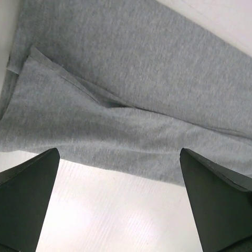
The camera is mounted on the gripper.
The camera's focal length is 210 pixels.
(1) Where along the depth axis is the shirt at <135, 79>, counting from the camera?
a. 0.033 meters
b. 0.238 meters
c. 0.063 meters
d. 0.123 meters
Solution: b
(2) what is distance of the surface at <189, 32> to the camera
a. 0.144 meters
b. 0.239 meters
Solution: b
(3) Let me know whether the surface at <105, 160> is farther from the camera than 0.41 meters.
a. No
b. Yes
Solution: a
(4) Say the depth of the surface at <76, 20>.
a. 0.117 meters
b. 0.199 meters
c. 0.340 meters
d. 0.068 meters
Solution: b
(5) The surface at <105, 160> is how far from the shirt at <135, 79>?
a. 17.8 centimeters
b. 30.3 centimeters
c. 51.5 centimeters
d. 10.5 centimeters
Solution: d
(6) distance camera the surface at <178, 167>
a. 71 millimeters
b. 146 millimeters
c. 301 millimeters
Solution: c
